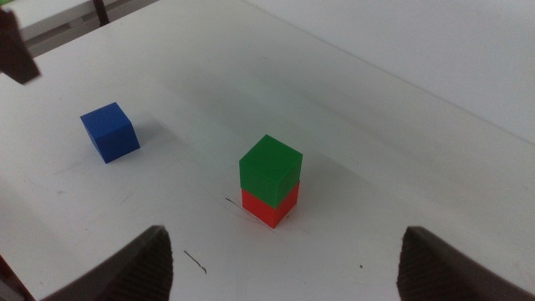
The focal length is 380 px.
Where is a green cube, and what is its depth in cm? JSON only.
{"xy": [270, 164], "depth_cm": 38.8}
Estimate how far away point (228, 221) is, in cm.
46.1
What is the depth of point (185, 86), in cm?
62.5
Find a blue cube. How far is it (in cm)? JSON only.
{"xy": [106, 122], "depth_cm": 48.8}
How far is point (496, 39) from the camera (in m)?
0.527
